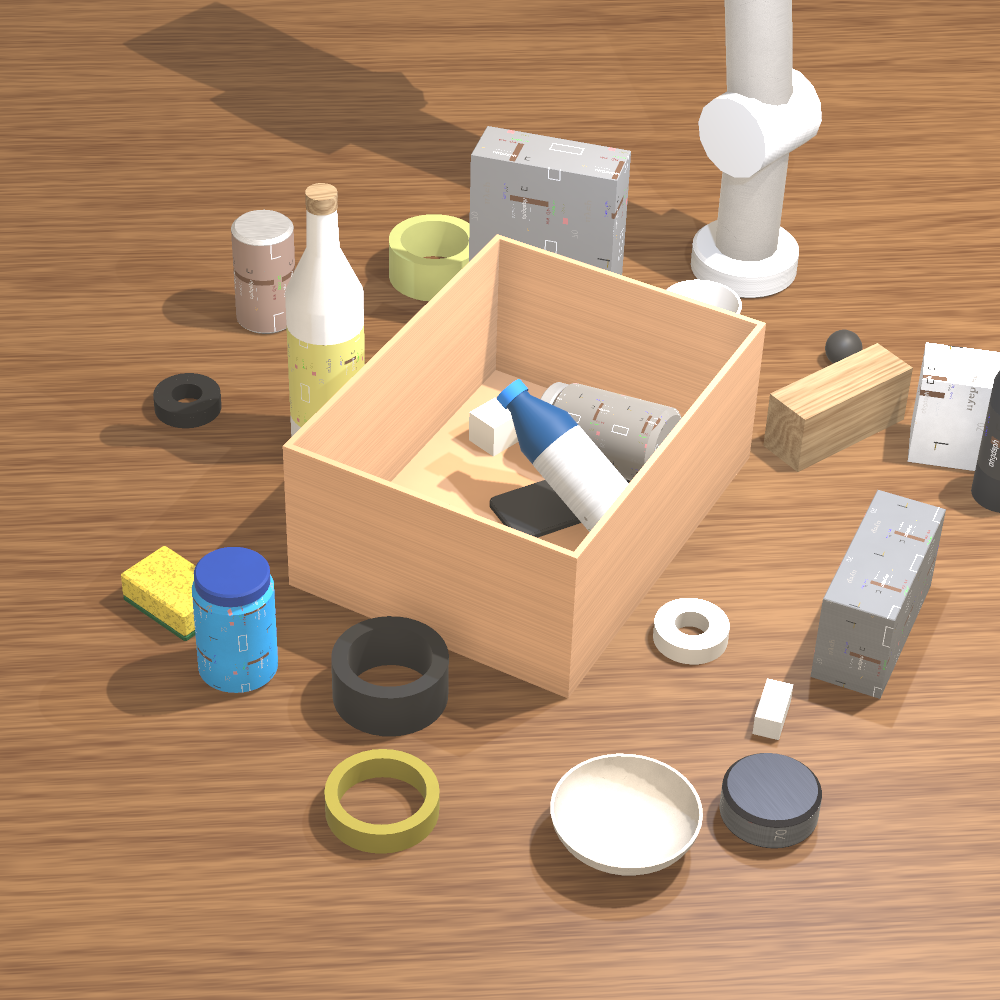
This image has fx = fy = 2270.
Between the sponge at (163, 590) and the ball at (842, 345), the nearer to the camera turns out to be the sponge.
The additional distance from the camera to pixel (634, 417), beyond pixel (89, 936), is 0.38 metres.
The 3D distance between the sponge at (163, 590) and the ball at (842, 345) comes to 0.79 metres.
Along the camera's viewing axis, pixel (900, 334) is 2.50 metres out.
